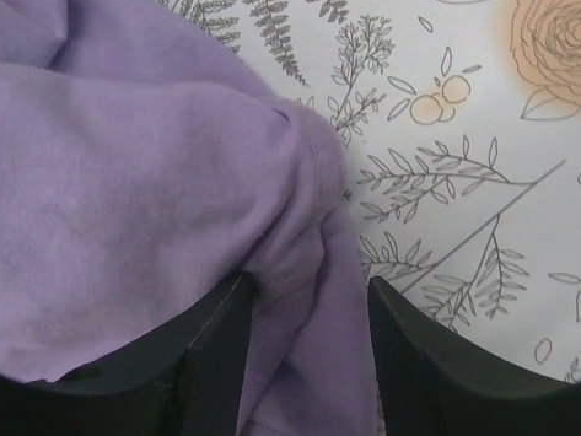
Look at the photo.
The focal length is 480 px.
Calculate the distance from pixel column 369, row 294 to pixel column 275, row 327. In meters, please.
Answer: About 0.031 m
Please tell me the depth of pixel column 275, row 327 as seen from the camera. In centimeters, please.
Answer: About 15.2 cm
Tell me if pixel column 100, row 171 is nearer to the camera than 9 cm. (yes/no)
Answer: No
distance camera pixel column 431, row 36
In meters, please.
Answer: About 0.144 m
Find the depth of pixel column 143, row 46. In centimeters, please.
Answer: About 14.9 cm
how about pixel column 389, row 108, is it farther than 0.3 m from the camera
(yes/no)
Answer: No
